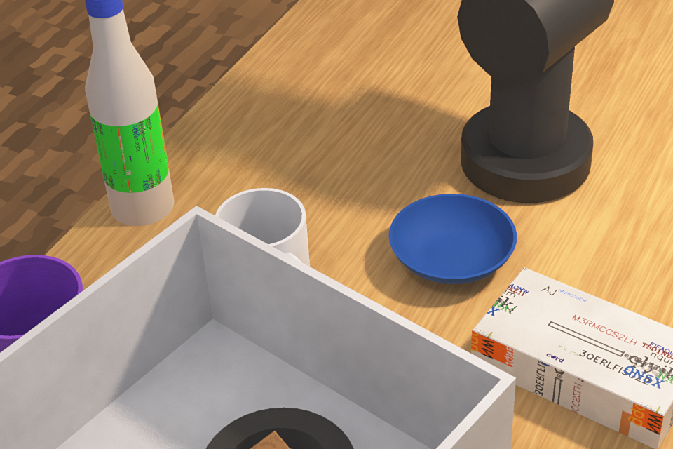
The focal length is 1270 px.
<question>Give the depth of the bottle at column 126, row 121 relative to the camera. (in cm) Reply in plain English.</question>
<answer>109.2 cm.</answer>
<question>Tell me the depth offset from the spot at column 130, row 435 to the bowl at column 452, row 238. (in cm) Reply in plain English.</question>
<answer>15.3 cm.</answer>
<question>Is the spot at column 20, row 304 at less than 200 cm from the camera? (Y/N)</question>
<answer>Y</answer>
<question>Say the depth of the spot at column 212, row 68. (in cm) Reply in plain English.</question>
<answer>Estimated at 259.2 cm.</answer>
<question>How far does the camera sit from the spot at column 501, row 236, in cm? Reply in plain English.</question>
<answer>It's 111.5 cm away.</answer>
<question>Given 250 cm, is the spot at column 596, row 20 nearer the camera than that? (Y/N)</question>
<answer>Y</answer>
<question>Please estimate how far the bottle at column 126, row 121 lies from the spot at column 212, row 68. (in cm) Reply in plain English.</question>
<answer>About 151.9 cm, straight-line.</answer>
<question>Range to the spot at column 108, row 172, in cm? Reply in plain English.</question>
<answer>113.8 cm or so.</answer>
